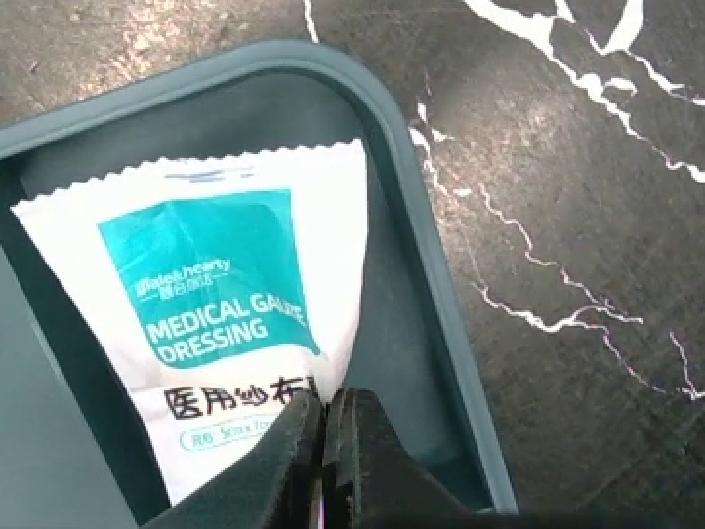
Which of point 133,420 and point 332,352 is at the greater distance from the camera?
point 133,420

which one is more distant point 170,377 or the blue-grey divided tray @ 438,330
the blue-grey divided tray @ 438,330

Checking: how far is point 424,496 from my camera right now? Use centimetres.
9cm

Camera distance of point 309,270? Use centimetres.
14cm

